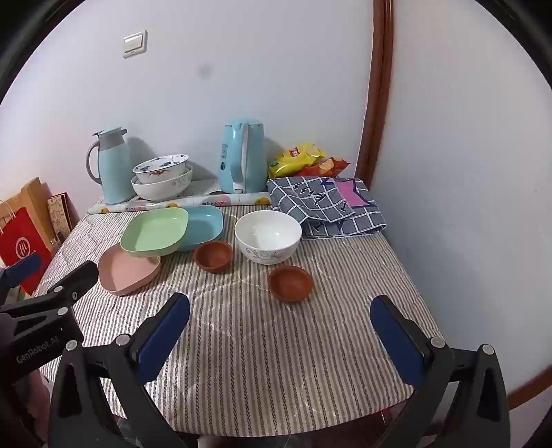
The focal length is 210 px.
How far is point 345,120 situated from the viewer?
638 mm

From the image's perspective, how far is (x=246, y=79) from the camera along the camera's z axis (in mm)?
520

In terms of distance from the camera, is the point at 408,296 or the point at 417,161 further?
the point at 417,161

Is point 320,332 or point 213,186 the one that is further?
point 213,186

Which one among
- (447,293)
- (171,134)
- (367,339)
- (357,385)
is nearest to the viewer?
(357,385)

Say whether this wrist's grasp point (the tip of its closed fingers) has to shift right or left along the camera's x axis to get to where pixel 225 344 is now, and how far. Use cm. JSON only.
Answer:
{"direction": "left", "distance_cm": 8.1}

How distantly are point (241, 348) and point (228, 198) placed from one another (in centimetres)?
37.9

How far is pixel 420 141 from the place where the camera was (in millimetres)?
444

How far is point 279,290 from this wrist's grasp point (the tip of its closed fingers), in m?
0.216

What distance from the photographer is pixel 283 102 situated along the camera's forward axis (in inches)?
22.94

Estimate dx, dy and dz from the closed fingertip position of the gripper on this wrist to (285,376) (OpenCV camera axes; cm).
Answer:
(0.5, 15.2, 10.9)

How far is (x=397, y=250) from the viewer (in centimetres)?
59.8

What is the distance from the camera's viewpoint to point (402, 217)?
1.869 ft

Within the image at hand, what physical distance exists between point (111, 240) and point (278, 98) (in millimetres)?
632

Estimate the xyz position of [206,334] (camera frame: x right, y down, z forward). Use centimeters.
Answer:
(-10.9, 14.7, 27.6)

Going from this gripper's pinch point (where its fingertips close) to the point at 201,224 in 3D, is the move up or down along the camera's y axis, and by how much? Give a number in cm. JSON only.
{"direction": "up", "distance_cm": 6.0}

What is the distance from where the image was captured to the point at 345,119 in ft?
2.088

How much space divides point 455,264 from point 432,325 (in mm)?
167

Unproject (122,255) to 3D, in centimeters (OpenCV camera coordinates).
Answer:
(-34.4, 4.5, 36.8)

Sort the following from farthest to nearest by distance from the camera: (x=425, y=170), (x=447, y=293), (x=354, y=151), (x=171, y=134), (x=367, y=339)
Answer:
(x=354, y=151)
(x=171, y=134)
(x=425, y=170)
(x=447, y=293)
(x=367, y=339)

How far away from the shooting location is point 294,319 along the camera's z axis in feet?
1.018

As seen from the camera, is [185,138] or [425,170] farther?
[185,138]

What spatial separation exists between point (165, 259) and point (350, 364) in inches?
15.12

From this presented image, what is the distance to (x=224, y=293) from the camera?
1.112ft

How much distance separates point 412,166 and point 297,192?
0.342 meters

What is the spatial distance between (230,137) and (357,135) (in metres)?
0.458

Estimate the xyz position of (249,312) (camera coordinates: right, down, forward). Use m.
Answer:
(-0.049, 0.121, 0.315)
